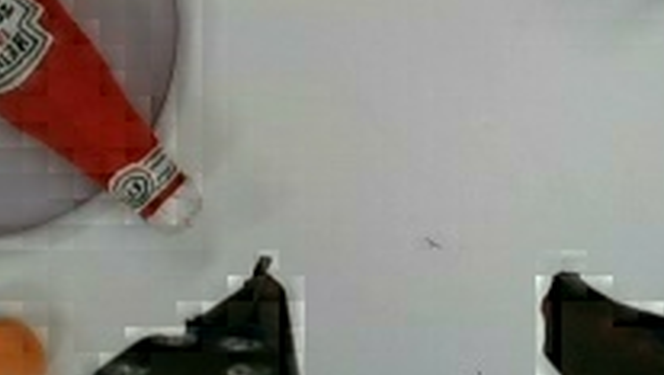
viewer distance to the spot at (136, 328):
538 mm.
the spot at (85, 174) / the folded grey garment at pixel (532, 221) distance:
Can't see any folded grey garment.
pixel of the ketchup:
(14, 59)
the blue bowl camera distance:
Not visible.
